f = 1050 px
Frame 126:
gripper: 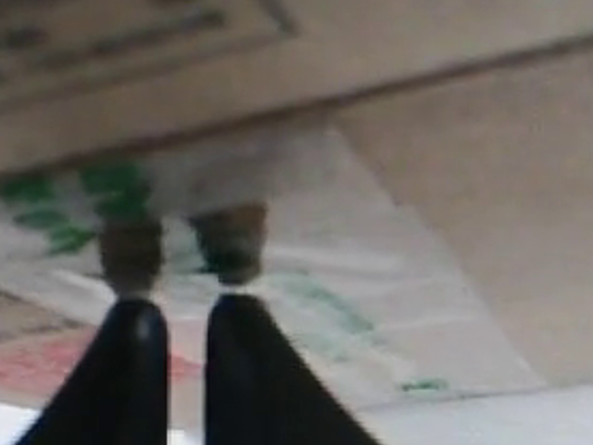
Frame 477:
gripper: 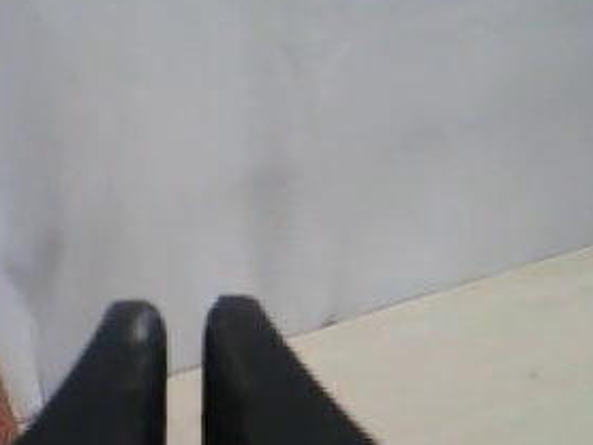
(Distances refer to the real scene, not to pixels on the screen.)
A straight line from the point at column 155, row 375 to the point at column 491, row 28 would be 63.8 cm long.
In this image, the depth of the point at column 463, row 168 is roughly 73.1 cm.
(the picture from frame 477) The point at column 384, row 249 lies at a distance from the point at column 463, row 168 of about 7.6 cm.
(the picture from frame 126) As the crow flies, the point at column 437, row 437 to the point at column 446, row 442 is 0.2 cm.
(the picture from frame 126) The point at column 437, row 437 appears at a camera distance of 25.1 cm.
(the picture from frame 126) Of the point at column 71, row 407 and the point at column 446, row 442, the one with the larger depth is the point at column 446, row 442.
